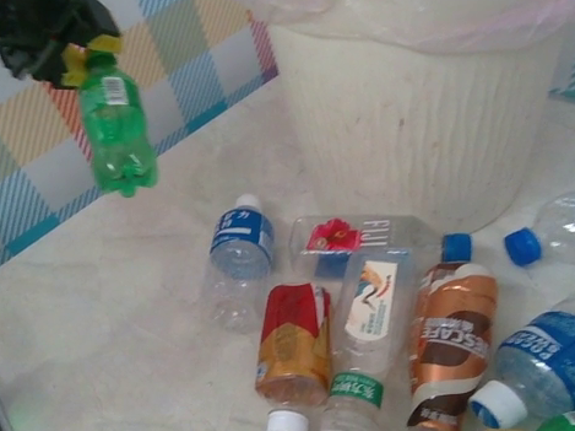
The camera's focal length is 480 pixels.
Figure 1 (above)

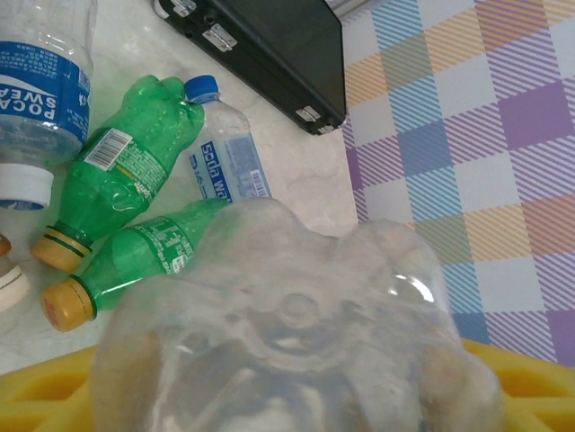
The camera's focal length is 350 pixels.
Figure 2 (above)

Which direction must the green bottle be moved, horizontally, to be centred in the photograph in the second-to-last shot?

right

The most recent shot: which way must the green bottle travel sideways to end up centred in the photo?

right

